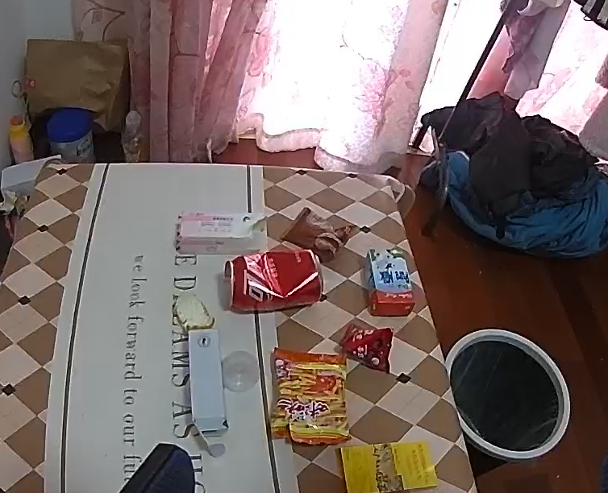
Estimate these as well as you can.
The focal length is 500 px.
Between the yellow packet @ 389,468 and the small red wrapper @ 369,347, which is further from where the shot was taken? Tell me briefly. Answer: That's the small red wrapper.
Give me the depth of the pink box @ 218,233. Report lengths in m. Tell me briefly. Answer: Around 0.599 m.
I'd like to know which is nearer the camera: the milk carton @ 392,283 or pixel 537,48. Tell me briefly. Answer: That would be the milk carton @ 392,283.
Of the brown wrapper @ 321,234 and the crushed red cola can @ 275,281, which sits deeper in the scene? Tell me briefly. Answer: That would be the brown wrapper.
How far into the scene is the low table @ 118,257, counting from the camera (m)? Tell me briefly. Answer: It's 0.592 m away.
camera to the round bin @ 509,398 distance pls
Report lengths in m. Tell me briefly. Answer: Roughly 0.863 m from the viewpoint.
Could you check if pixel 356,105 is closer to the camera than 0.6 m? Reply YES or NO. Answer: NO
